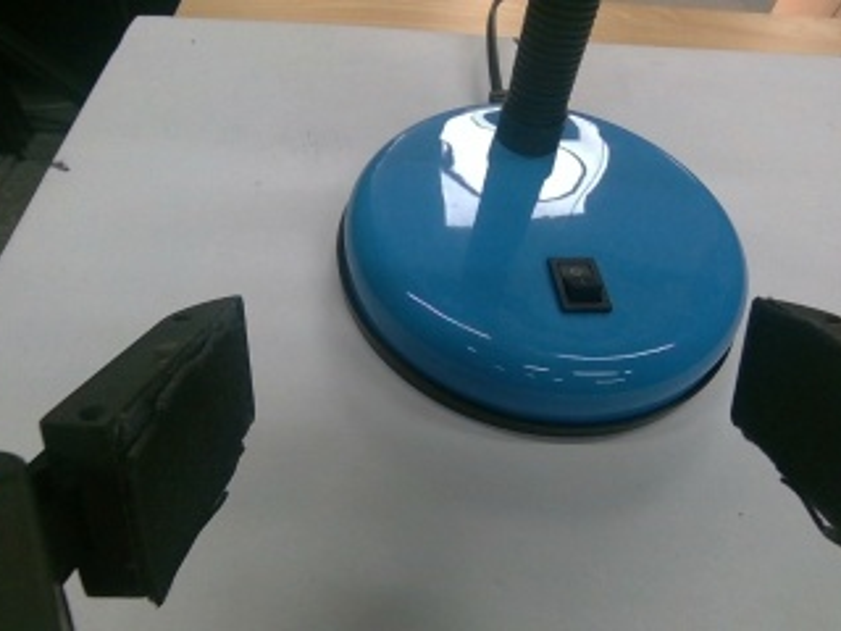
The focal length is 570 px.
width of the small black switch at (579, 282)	15 mm
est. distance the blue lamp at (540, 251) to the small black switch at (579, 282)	17 mm
